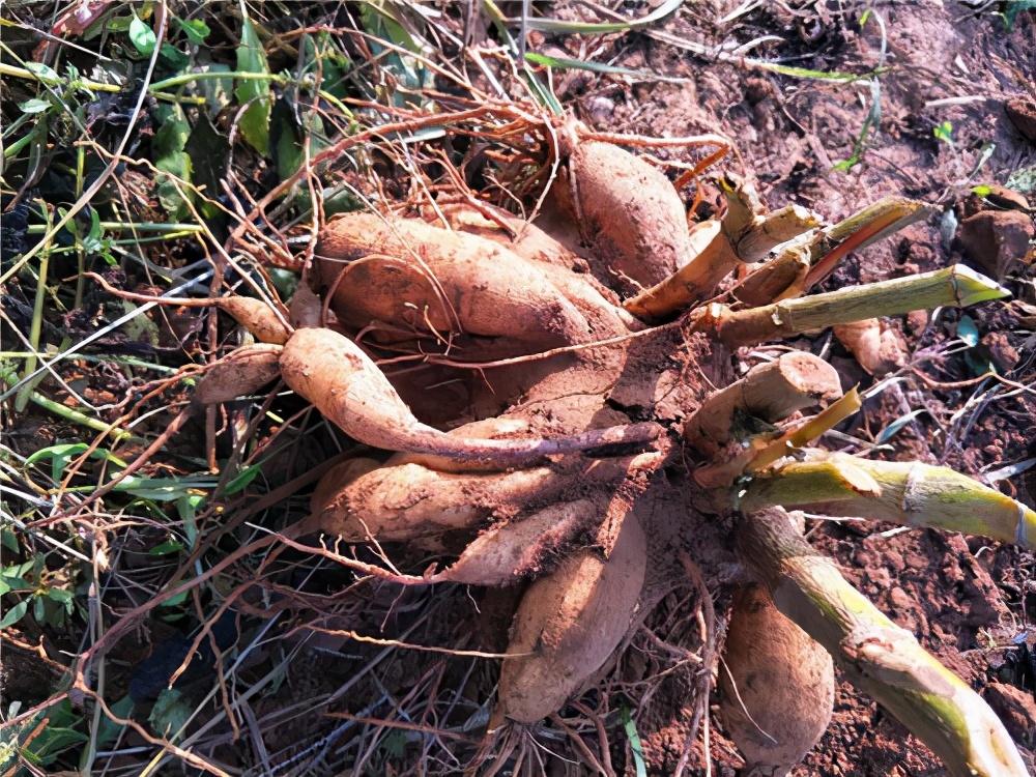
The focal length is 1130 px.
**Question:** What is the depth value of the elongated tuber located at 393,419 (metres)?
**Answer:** About 0.575 metres.

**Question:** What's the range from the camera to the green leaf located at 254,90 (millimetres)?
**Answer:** About 726 millimetres.

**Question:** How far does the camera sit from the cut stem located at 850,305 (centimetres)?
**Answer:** About 54.5 centimetres.

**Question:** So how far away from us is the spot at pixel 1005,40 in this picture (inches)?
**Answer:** About 38.5 inches.

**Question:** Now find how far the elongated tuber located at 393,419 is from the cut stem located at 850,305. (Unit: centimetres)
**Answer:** About 23.3 centimetres.

